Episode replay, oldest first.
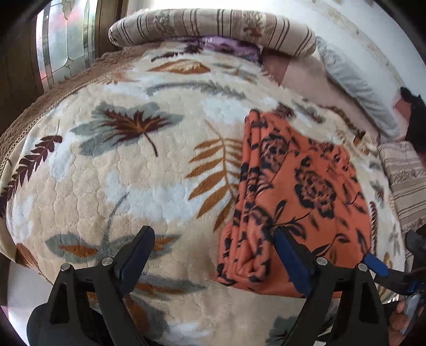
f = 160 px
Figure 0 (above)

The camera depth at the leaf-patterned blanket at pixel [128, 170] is 6.4 inches.
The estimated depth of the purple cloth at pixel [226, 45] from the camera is 15.9 inches.
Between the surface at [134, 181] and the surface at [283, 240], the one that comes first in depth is the surface at [283, 240].
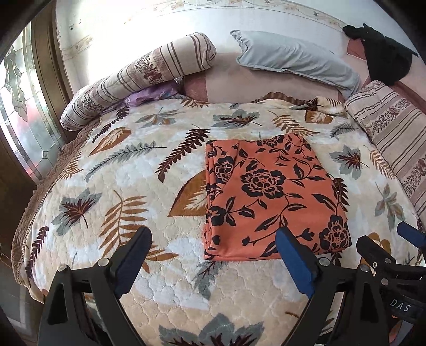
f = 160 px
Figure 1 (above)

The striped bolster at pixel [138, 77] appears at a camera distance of 17.4 inches.
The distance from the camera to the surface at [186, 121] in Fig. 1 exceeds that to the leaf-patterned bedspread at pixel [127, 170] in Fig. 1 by 5.4 inches.
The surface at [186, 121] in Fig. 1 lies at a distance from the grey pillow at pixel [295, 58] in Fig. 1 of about 19.0 inches.
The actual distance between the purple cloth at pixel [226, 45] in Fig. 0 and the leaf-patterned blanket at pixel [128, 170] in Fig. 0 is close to 20.8 inches.
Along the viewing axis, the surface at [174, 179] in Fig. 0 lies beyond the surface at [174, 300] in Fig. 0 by 2.3 inches.
